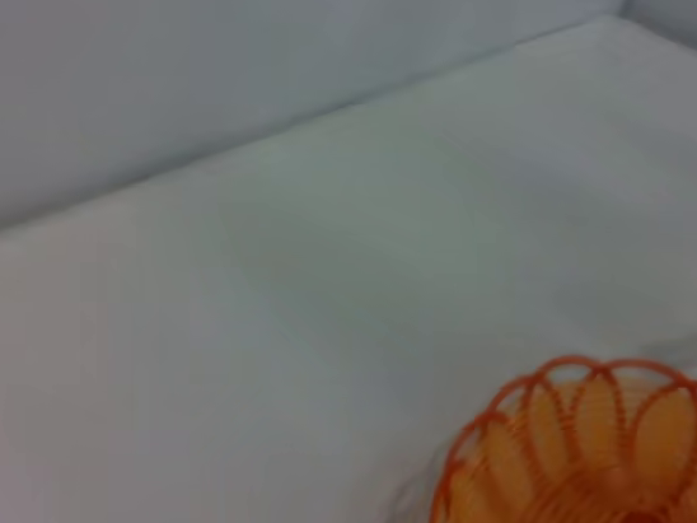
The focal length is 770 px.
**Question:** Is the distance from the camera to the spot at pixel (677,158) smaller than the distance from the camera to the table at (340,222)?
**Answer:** no

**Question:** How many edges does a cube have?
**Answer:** A cube has twelve edges.

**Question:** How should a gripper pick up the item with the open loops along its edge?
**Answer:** Grip it gently by the rim and keep it level, so the loops don't bend and anything inside doesn't spill.

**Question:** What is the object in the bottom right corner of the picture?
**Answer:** A woven basket

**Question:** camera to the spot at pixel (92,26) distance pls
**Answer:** approx. 38.1 centimetres

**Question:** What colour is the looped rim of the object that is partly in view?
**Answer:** The looped rim is reddish-orange.

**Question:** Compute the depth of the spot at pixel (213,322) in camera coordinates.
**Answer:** approx. 37.4 centimetres

